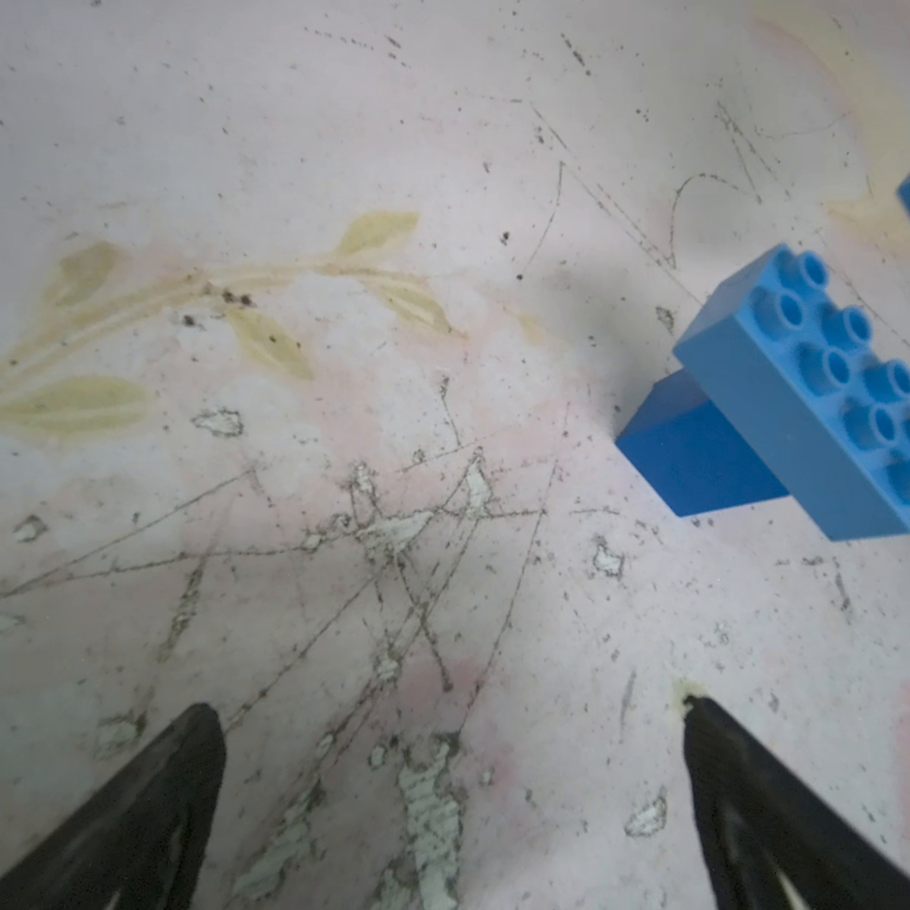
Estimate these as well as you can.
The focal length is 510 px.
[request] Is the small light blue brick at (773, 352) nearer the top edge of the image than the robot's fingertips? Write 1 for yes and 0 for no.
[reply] 1
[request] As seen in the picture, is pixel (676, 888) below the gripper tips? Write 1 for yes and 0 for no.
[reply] 1
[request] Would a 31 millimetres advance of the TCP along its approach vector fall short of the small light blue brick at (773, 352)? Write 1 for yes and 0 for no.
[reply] 1
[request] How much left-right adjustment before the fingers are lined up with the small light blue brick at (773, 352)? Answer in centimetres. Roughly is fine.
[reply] 7 centimetres to the right
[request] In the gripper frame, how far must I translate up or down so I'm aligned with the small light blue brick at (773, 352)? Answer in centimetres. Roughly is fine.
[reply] 5 centimetres up
